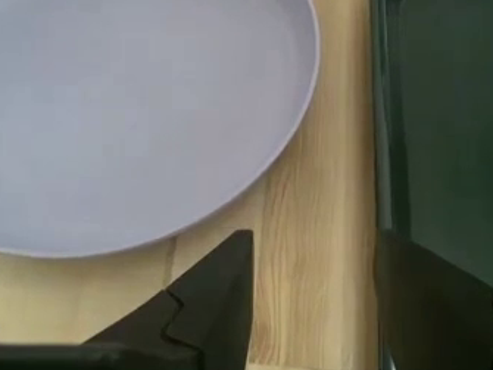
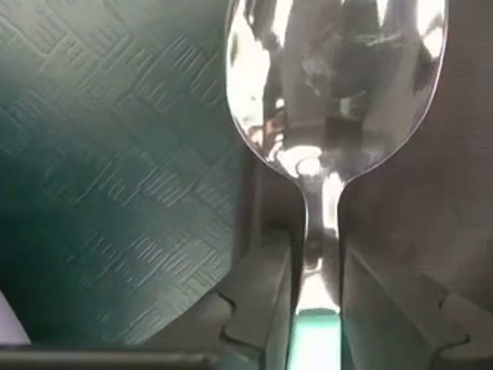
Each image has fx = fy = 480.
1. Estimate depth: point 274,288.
7.6 centimeters
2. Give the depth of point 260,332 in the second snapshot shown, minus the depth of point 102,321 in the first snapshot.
-17.5 centimeters
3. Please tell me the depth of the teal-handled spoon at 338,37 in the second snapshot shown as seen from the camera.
8.5 centimeters
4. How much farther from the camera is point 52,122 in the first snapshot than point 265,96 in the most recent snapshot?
19.8 centimeters
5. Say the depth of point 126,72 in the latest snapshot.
9.9 centimeters
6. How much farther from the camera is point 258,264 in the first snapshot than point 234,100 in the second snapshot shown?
15.5 centimeters
